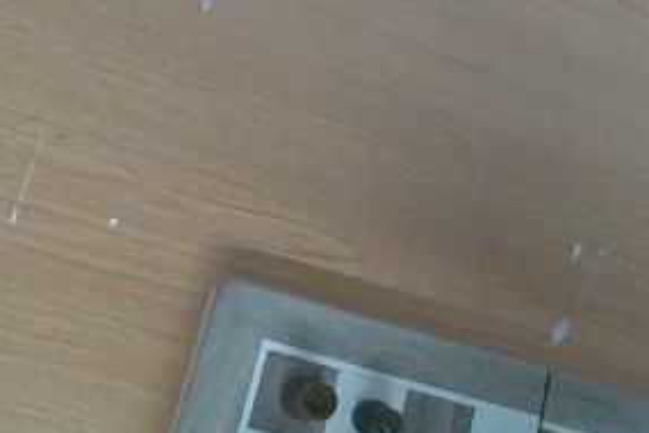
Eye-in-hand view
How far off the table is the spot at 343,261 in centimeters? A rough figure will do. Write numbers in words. Zero centimetres.
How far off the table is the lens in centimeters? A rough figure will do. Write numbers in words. Thirty-eight centimetres.
